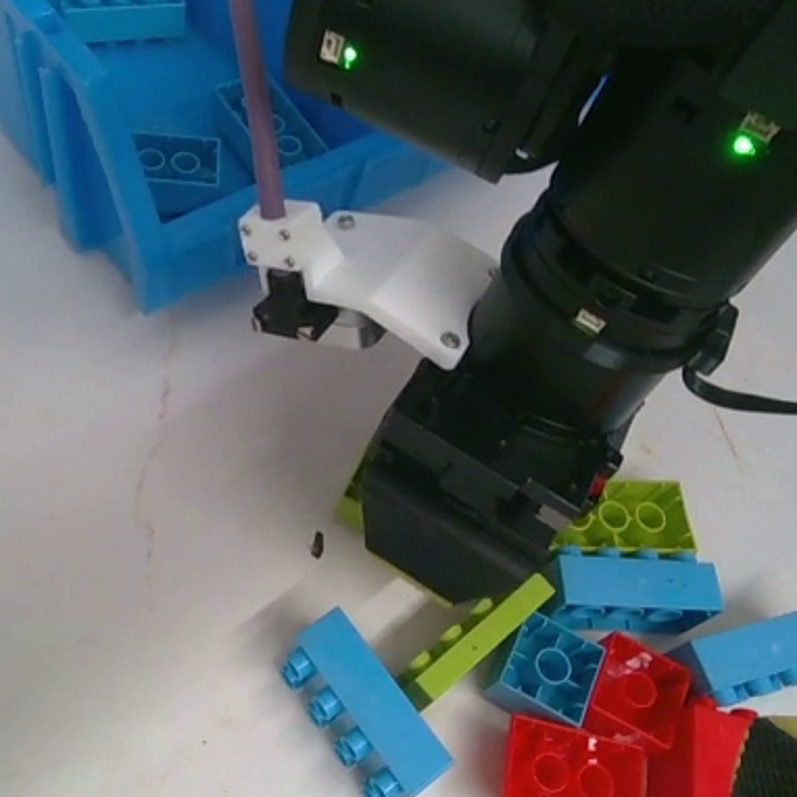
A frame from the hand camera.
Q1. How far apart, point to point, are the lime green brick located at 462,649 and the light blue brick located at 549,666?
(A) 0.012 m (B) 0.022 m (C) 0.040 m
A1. (C)

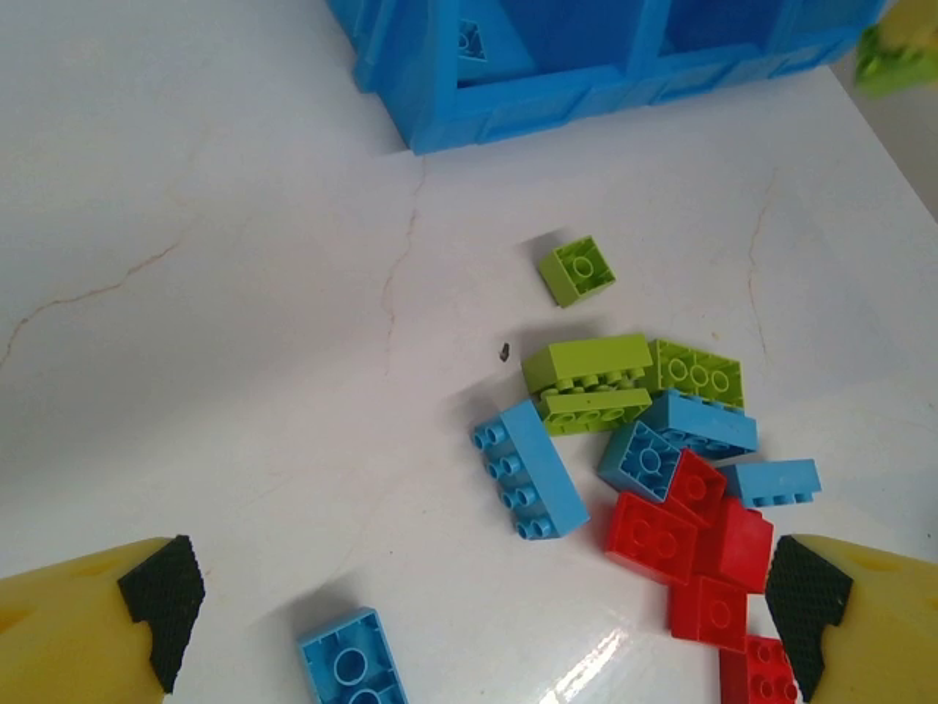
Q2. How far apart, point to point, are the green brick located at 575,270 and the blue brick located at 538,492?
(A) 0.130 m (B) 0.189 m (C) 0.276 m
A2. (A)

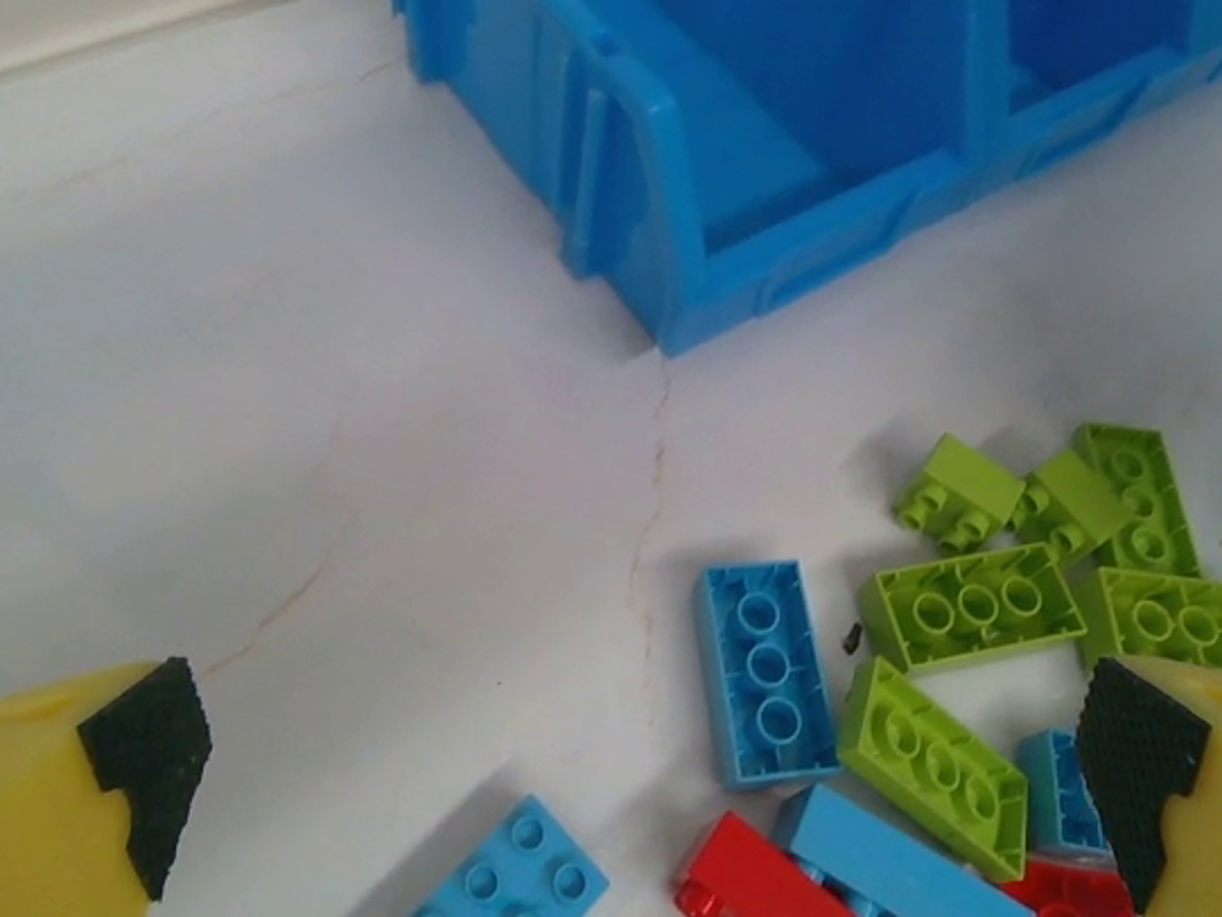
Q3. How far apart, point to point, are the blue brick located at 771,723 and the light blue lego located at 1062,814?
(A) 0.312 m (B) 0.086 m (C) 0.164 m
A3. (B)

